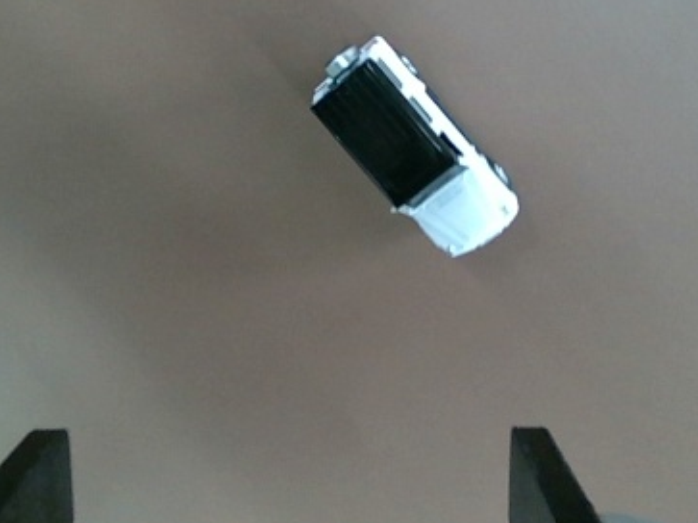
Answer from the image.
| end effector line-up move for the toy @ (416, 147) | 0.049 m right, then 0.050 m up |
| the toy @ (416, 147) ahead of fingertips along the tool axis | 0.219 m |
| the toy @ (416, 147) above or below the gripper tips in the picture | above |
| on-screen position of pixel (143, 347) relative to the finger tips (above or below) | above |
